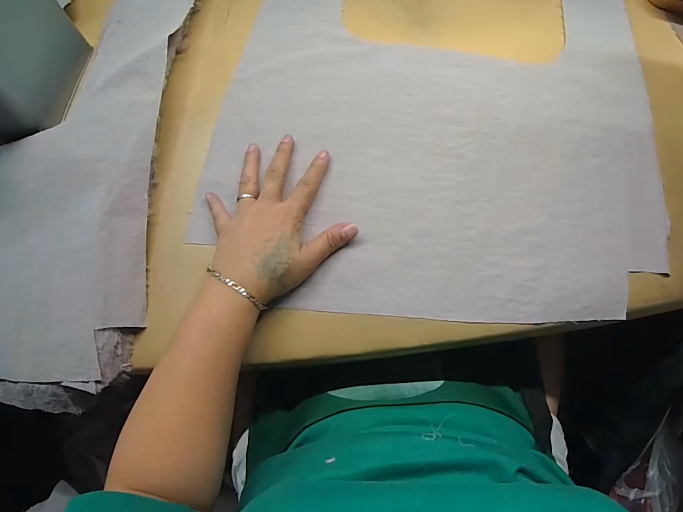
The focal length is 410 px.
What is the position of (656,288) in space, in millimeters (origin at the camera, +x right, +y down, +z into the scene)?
(295, 32, 300)

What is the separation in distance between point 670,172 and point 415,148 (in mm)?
282

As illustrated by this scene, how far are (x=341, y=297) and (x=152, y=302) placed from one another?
187 millimetres

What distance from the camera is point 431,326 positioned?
0.32 meters

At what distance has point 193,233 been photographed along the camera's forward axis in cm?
36.6

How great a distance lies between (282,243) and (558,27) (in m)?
0.40

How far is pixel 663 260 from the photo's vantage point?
11.95 inches

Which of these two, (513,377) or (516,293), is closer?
(516,293)

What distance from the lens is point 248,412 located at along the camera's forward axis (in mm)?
427

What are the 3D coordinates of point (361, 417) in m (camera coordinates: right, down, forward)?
(0.011, 0.132, 0.317)

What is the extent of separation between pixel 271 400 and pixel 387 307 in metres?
0.18

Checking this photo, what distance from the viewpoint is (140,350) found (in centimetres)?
35.3

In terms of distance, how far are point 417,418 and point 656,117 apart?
1.370 feet

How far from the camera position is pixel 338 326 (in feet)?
1.10

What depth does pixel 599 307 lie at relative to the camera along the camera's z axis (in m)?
0.31

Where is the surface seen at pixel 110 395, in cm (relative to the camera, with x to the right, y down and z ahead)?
(-30.3, 16.7, 43.1)

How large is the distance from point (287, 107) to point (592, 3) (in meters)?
0.42

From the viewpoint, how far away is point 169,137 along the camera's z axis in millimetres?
395

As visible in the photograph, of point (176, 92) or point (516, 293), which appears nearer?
point (516, 293)

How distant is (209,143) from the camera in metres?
0.39
